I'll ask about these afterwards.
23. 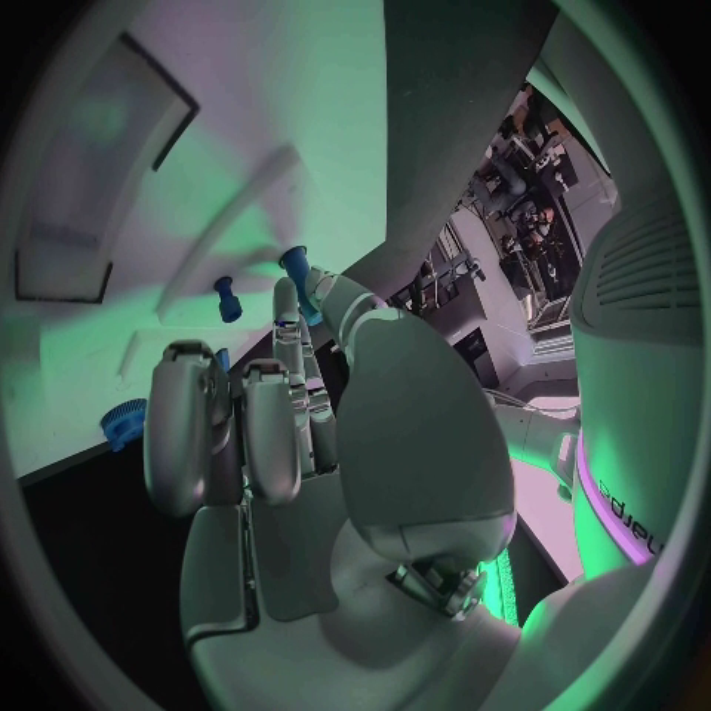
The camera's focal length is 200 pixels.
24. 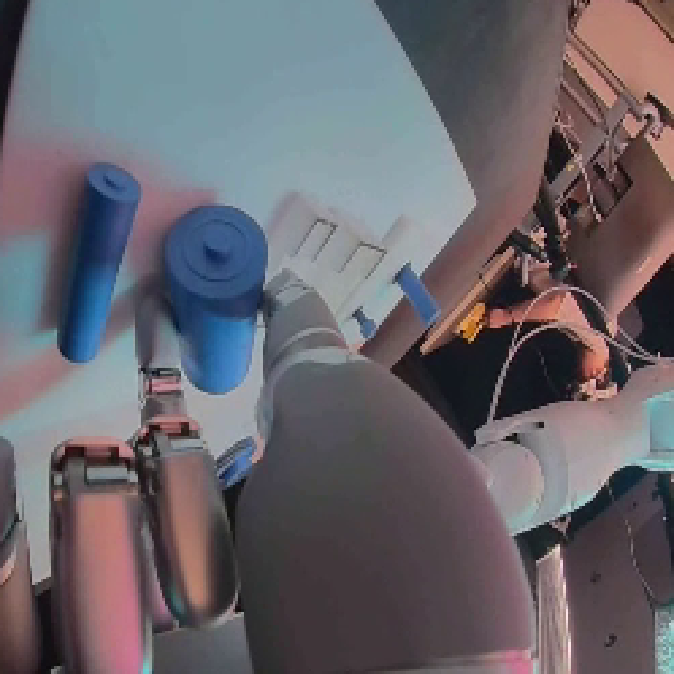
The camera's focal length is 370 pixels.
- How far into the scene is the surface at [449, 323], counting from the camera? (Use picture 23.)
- 138.9 cm.
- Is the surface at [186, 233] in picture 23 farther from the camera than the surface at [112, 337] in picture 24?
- No.
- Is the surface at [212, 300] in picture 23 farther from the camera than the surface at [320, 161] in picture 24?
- No.
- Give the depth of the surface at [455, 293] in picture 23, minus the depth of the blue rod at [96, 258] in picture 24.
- 131.3 cm.
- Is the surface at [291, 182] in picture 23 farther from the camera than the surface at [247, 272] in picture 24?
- No.
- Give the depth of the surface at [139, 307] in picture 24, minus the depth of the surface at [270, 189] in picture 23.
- 4.1 cm.
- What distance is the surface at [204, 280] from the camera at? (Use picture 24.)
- 11.0 cm.
